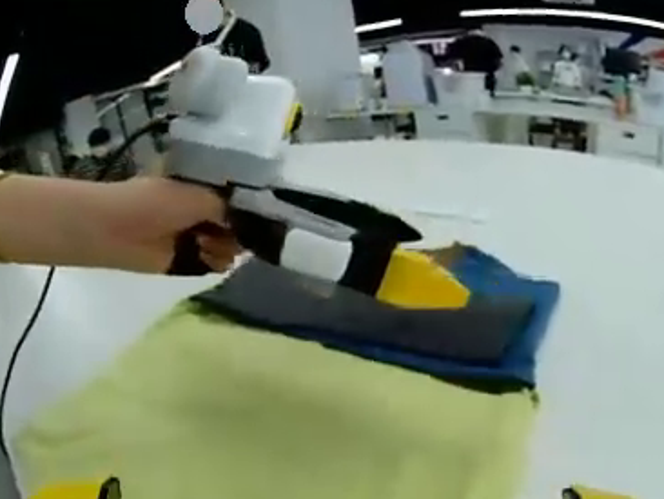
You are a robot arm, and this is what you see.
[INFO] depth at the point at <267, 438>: 20.5 cm
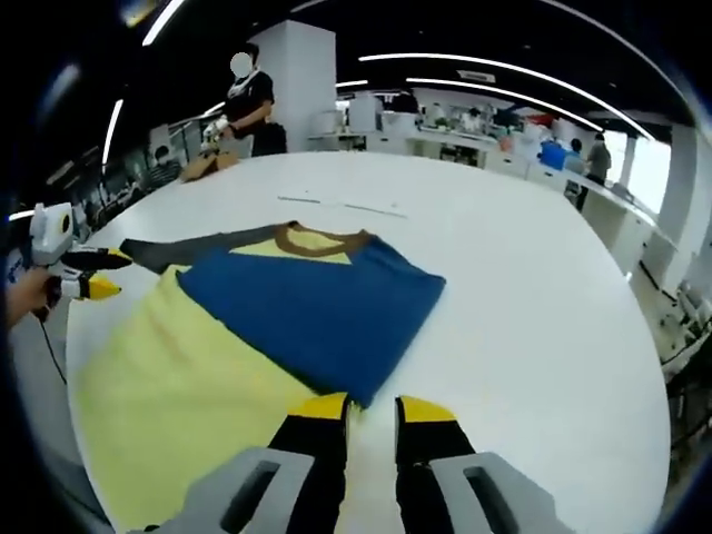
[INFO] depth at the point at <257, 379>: 14.4 cm
